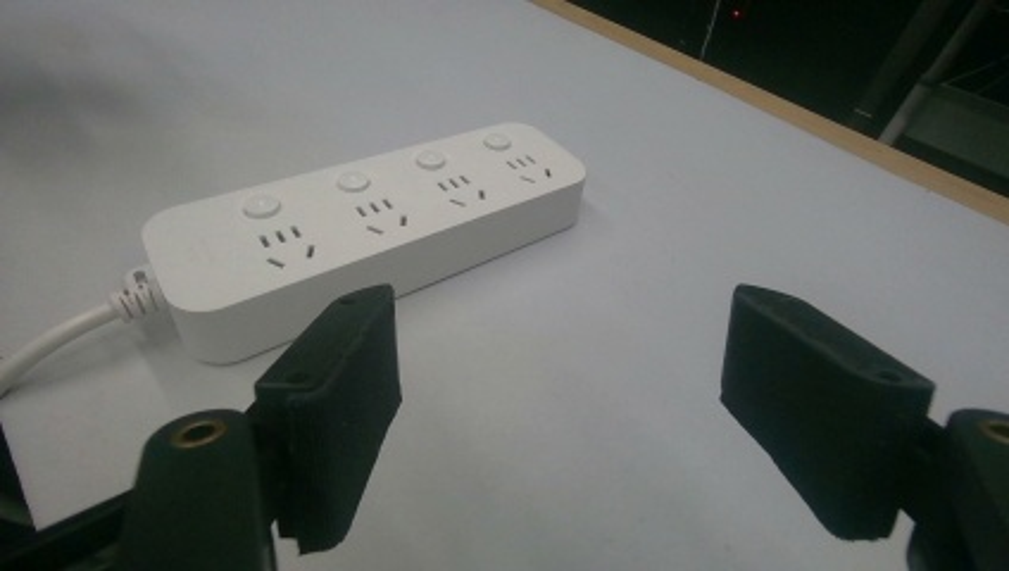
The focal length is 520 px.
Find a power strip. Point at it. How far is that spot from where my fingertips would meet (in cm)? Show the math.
Where the fingertips would meet: at (544, 325), depth ≈ 11.2 cm
Power strip: at (370, 224), depth ≈ 22.3 cm
Ahead = object depth - fingertip depth = 22.3 - 11.2 = 11.1 cm
Right of the fingertips ≈ -6.6 cm
Down from the fingertips ≈ -3.5 cm
Total distance = √(ahead² + right² + down²) = √(11.1² + (-6.6)² + (-3.5)²) = 13.4 cm
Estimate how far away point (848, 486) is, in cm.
7.2
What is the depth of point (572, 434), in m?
0.200
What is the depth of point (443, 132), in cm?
35.0
